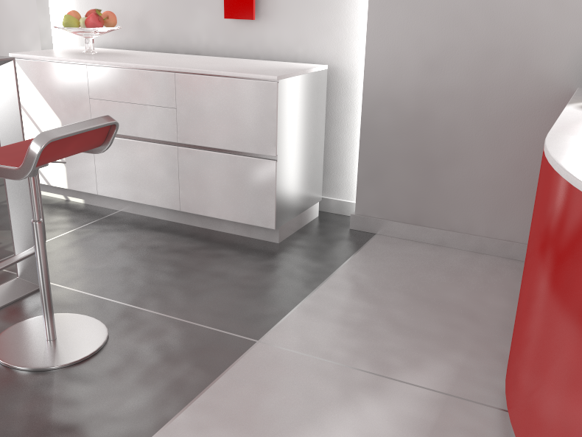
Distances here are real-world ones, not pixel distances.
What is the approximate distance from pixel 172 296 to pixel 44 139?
1.09 metres

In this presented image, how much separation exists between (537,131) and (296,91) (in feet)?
3.93

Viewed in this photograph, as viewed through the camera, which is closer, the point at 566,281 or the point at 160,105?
the point at 566,281

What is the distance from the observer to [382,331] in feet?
8.56

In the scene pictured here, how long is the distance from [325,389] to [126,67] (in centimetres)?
220

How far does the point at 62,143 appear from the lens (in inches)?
82.2

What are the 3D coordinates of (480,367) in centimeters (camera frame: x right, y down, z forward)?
(69, 54, 237)

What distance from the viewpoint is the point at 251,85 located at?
128 inches

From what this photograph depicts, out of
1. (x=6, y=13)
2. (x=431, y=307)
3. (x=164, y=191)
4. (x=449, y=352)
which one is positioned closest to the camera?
(x=449, y=352)

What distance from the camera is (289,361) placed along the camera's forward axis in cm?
238

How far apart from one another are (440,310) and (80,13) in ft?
10.4

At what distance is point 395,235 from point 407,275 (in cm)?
51

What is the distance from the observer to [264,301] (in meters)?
2.83

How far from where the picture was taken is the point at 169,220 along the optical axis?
3.79 metres

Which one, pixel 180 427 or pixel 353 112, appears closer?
pixel 180 427

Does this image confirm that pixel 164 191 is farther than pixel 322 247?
Yes

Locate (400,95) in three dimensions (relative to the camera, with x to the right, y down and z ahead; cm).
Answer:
(57, -63, 341)

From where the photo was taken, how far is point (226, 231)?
3.63 metres

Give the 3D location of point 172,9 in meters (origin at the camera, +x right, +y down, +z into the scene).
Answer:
(-0.74, -1.30, 4.11)

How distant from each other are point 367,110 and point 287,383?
1758 millimetres

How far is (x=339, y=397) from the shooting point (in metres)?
2.17

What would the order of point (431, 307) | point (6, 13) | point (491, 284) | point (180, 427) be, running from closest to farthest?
point (180, 427) → point (431, 307) → point (491, 284) → point (6, 13)

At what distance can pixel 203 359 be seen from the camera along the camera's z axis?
237cm
